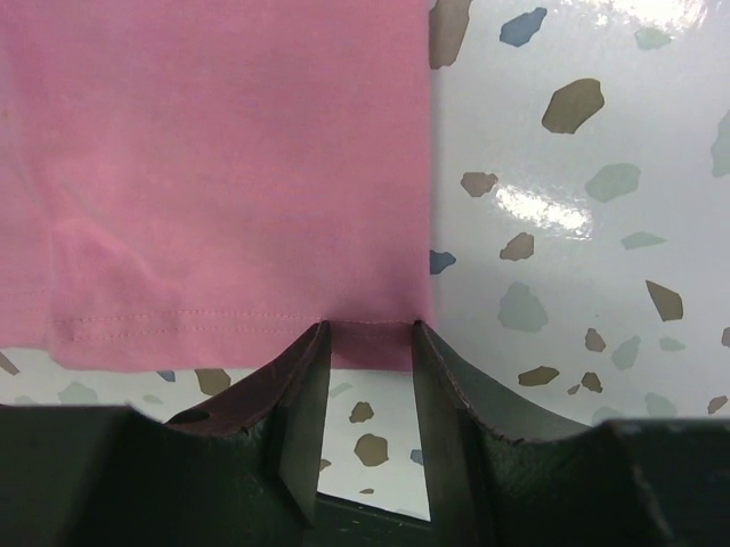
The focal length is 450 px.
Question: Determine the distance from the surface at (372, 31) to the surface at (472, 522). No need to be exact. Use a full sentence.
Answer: In the real scene, the surface at (372, 31) and the surface at (472, 522) are separated by 11 centimeters, point to point.

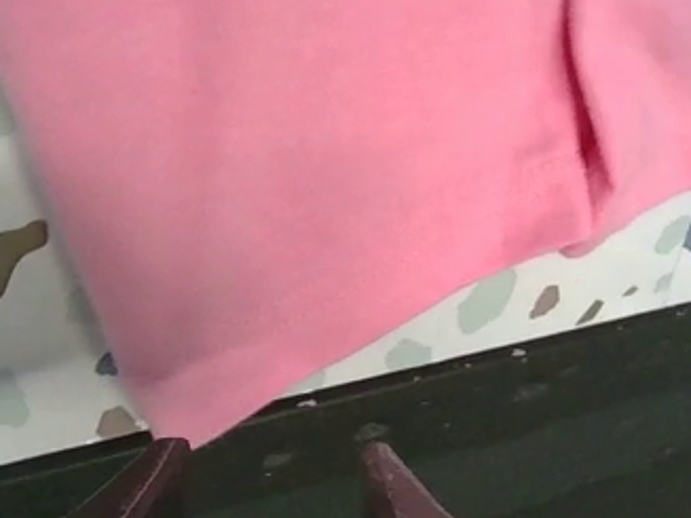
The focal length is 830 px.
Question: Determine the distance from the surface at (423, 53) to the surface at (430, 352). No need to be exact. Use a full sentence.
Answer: In the real scene, the surface at (423, 53) and the surface at (430, 352) are separated by 8 centimeters, point to point.

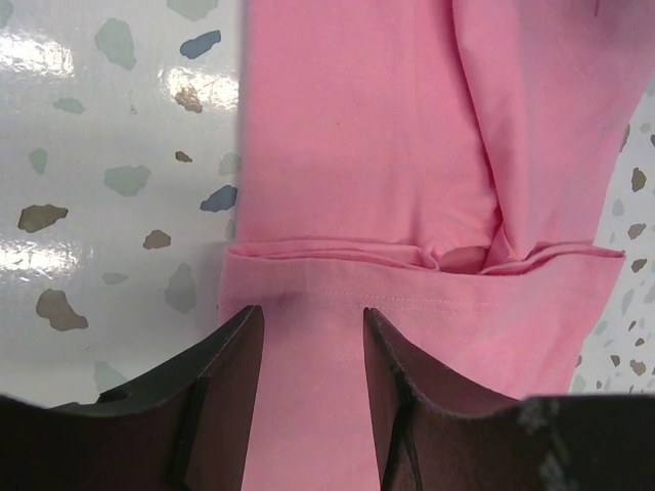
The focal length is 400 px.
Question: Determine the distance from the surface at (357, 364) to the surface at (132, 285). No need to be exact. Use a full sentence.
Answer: In the real scene, the surface at (357, 364) and the surface at (132, 285) are separated by 11 centimeters, point to point.

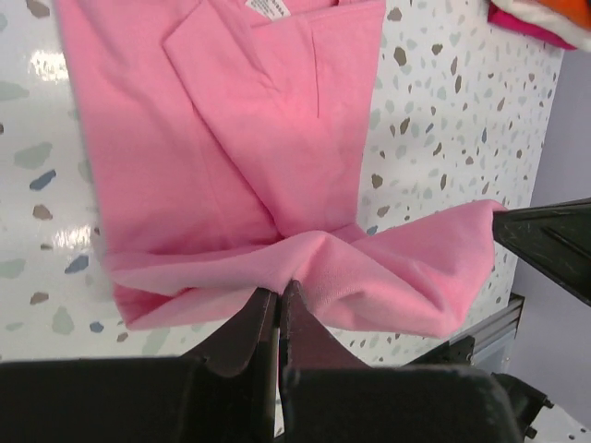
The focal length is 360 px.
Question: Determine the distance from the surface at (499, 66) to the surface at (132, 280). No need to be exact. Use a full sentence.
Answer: In the real scene, the surface at (499, 66) and the surface at (132, 280) are separated by 51 centimeters, point to point.

